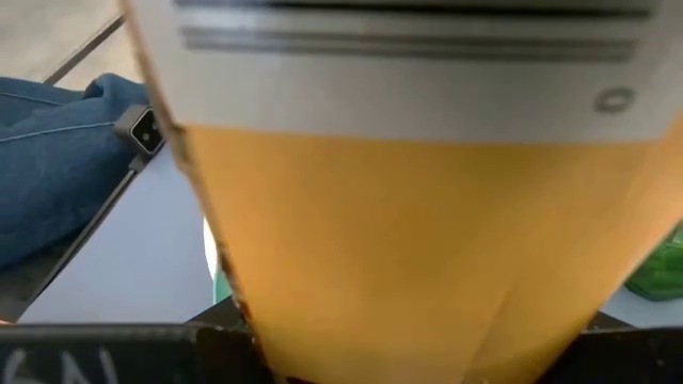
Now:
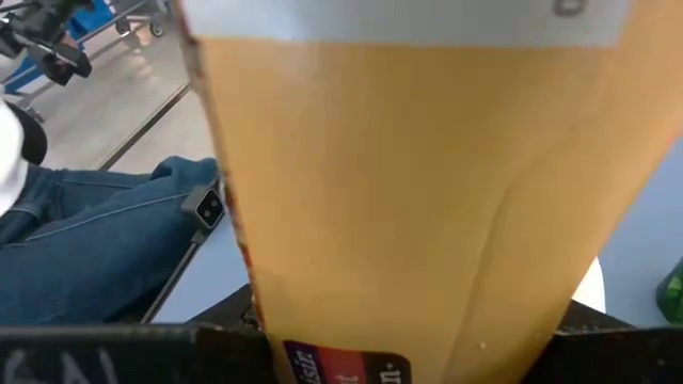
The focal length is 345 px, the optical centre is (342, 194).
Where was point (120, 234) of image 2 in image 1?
[39, 160]
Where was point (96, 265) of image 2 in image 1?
[12, 193]
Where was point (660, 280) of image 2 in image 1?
hidden
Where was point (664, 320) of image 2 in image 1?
hidden
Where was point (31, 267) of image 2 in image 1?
out of view
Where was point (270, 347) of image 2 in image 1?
on the gripper
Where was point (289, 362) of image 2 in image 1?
on the gripper
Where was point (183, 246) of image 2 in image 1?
[116, 179]
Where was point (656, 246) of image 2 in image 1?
hidden
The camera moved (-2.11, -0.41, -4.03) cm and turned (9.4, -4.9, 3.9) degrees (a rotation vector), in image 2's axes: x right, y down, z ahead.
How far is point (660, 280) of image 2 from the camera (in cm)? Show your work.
Same point in image 1: hidden, so can't triangulate
Depth by eye ~ 33.9 cm
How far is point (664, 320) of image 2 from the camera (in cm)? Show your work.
Same point in image 1: hidden, so can't triangulate
Depth by eye ~ 31.6 cm
